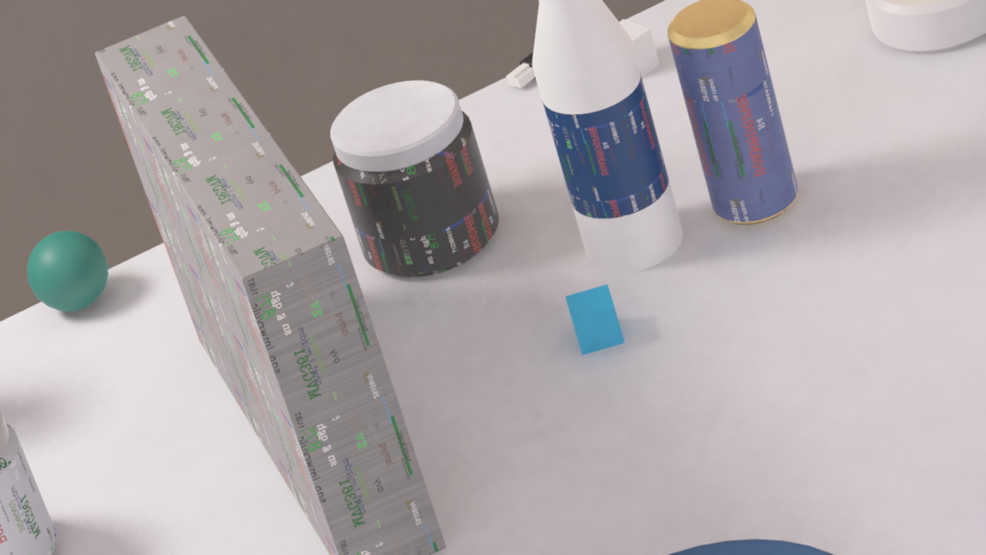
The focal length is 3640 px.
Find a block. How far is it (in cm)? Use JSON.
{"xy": [594, 319], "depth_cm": 211.4}
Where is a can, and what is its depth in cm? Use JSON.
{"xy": [733, 110], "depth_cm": 214.4}
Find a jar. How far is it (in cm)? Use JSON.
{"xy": [413, 179], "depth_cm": 219.1}
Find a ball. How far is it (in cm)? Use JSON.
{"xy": [67, 270], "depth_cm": 227.2}
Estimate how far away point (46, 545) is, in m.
2.081
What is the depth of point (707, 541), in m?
1.955
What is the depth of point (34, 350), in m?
2.280
